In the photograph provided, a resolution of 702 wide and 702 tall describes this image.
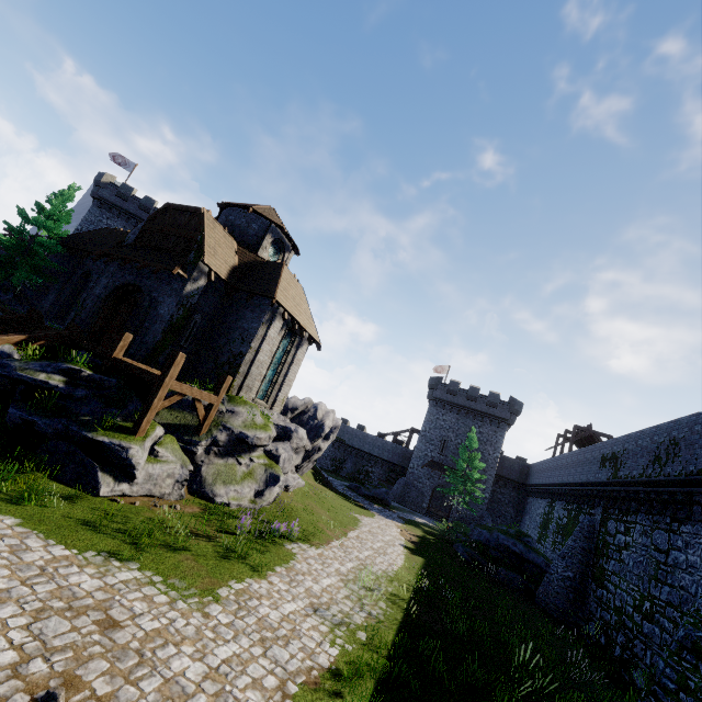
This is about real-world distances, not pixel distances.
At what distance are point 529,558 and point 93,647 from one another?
83.3ft

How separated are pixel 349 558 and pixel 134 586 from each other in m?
9.39

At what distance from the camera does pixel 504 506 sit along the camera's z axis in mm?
43375

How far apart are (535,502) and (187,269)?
129 feet

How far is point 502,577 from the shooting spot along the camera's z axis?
22.1 metres

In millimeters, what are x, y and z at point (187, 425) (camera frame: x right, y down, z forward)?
(-7037, 3177, 15062)

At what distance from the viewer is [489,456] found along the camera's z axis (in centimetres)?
4306

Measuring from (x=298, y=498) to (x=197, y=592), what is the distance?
39.6 ft

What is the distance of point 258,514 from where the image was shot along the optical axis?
1524 cm

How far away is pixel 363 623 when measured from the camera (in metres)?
9.69

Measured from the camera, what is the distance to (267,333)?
19.8m

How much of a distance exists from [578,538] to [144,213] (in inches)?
2078

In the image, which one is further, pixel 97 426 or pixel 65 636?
pixel 97 426

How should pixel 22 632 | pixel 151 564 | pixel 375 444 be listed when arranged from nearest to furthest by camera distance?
pixel 22 632 < pixel 151 564 < pixel 375 444

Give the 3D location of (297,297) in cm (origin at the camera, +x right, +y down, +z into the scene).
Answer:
(-351, -351, 2314)

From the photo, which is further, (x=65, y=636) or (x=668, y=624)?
(x=668, y=624)

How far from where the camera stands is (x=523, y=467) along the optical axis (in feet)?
143

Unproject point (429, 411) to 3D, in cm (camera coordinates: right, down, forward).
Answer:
(1049, 814, 4694)

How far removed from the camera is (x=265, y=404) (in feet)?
71.0

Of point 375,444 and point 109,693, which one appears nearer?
point 109,693

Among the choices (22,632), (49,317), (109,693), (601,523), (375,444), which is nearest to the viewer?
(109,693)

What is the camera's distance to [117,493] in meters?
11.2

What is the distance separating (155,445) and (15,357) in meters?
5.83
